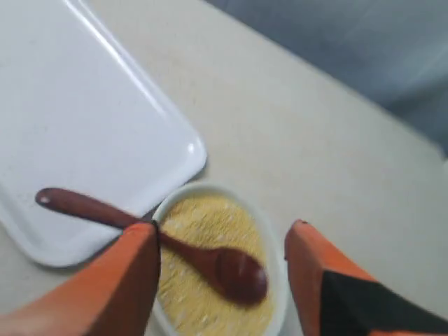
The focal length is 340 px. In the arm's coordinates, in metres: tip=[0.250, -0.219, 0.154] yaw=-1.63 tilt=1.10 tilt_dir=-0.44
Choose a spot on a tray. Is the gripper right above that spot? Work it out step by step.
Tray: at (89, 127)
Going straight down, the gripper lands at: (75, 319)
Error right in the picture ≈ -0.025 m (measured parallel to the ground, though from here the point appears right of the landing spot)
Error up in the picture ≈ 0.154 m
Picture right, in the arm's axes = (cos(yaw), sin(yaw)) = (cos(-1.63), sin(-1.63)) = (-0.059, -0.998)
Picture up, in the arm's axes = (-sin(yaw), cos(yaw)) = (0.998, -0.059)
Move = error right × picture right + error up × picture up = -0.025 × (-0.059, -0.998) + 0.154 × (0.998, -0.059) = (0.155, 0.016) m
Target = tip + move = (0.250, -0.219) + (0.155, 0.016) = (0.405, -0.203) m
Length of the move = √(0.155² + 0.016²) = 0.156 m
Lined up (within 0.02 m)? 0.156 ≥ 0.02, so no
